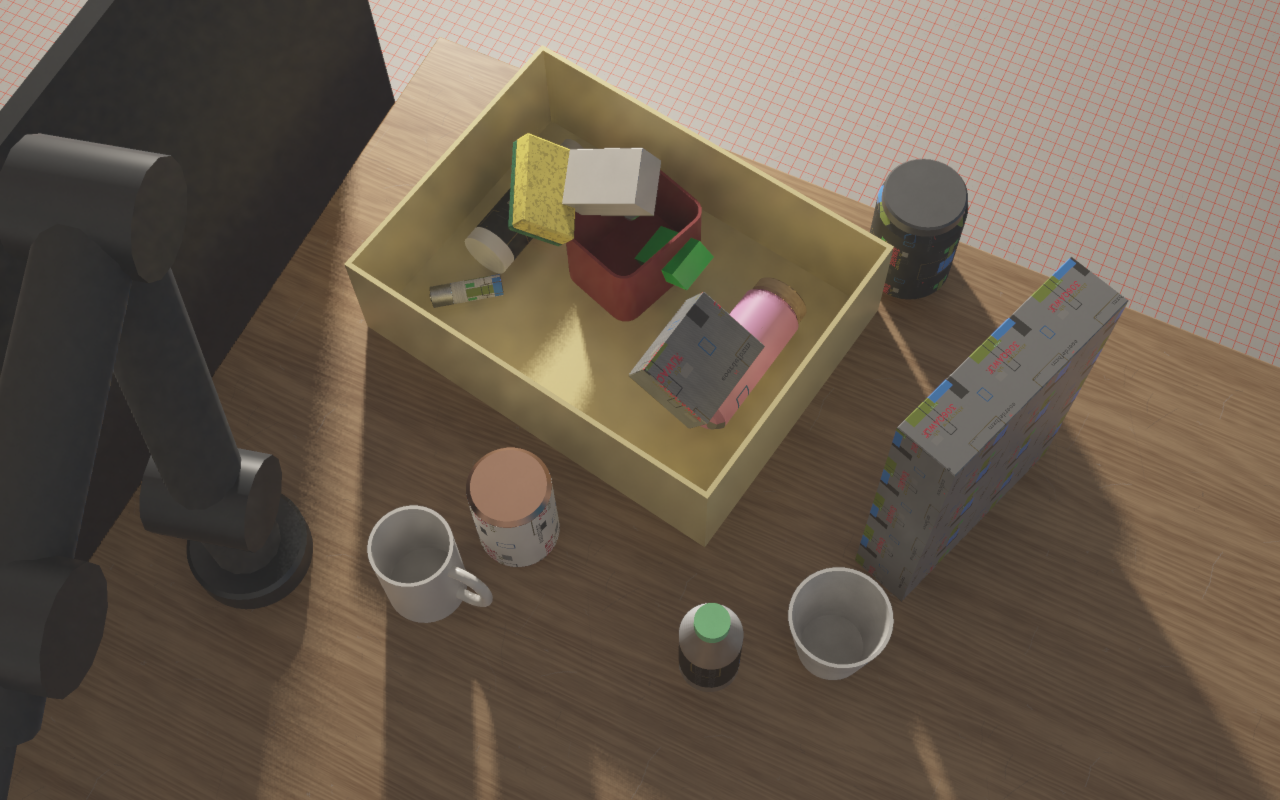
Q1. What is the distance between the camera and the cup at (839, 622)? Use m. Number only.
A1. 1.39

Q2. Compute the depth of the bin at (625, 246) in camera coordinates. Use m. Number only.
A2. 1.56

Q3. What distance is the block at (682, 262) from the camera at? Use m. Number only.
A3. 1.48

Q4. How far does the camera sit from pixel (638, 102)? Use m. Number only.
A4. 1.50

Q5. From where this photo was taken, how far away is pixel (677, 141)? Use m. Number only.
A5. 1.50

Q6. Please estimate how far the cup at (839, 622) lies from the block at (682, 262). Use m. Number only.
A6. 0.37

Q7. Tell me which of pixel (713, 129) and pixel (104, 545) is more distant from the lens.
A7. pixel (713, 129)

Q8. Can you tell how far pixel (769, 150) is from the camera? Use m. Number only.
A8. 2.46

